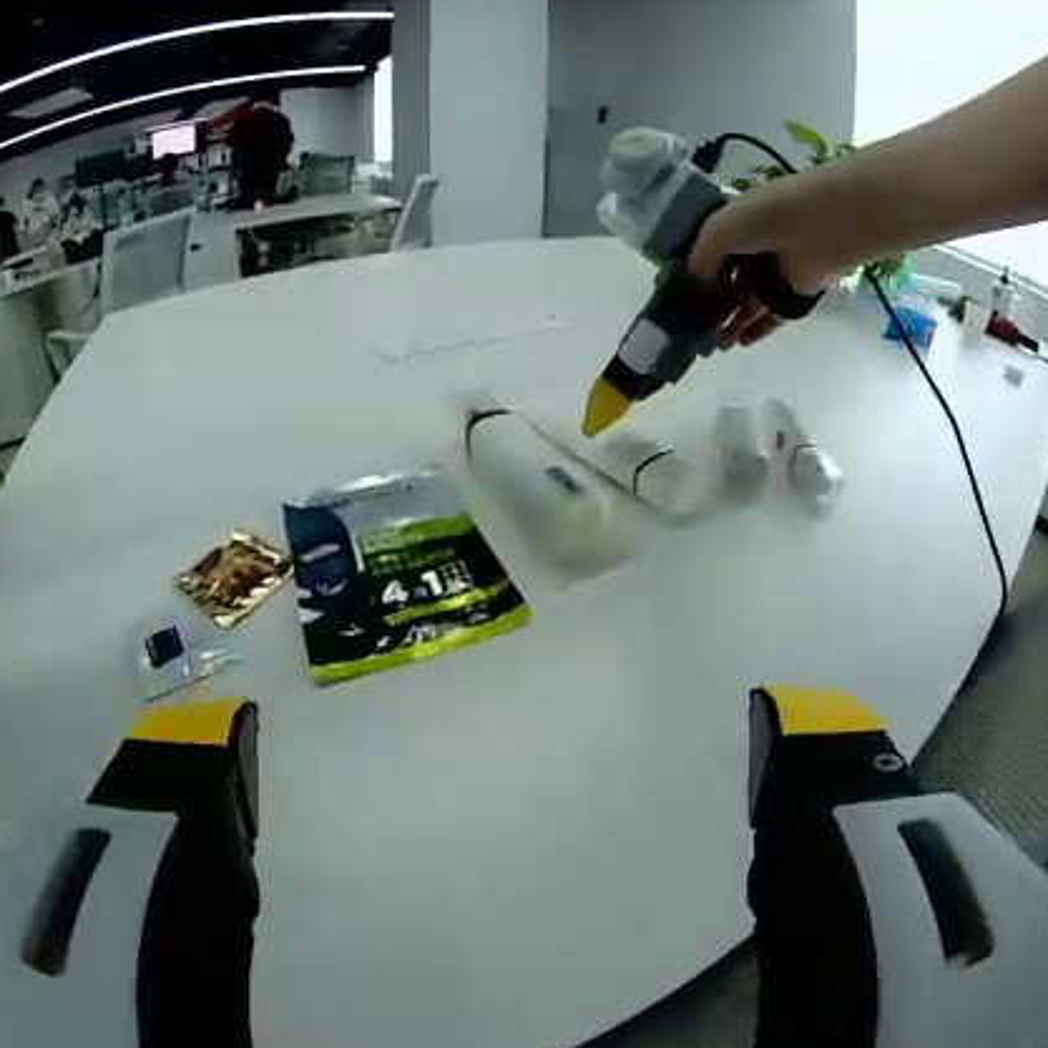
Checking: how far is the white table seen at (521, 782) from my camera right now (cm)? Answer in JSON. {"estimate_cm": 19.3}
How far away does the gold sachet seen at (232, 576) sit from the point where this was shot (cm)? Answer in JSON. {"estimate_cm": 28.7}
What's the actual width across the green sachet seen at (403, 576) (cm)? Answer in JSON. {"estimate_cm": 11.7}
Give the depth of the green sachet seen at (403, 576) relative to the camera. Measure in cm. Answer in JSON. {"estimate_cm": 29.4}
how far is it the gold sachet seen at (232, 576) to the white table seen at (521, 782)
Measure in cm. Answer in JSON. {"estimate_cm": 20.7}
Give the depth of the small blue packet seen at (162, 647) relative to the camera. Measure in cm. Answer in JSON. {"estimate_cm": 23.8}
